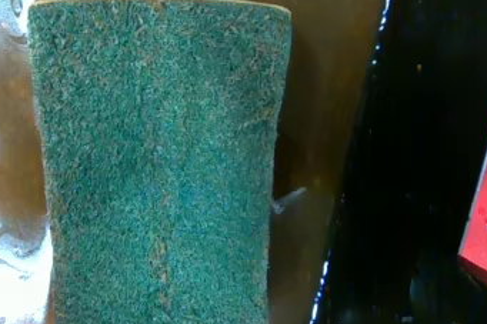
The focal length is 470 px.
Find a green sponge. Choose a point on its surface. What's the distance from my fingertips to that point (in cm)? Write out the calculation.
Where the fingertips would meet: at (180, 271), depth: about 9.5 cm
Green sponge: at (162, 179), depth: about 9.7 cm
Forward = object depth - fingertip depth = 9.7 - 9.5 = 0.2 cm
Right of the fingertips: about -0.4 cm
Down from the fingertips: about -1.9 cm
Distance = sqrt(forward^2 + right^2 + down^2) = sqrt(0.2^2 + (-0.4)^2 + (-1.9)^2) = 2.0 cm
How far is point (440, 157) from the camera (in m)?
0.098
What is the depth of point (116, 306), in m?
0.102
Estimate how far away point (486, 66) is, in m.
0.090
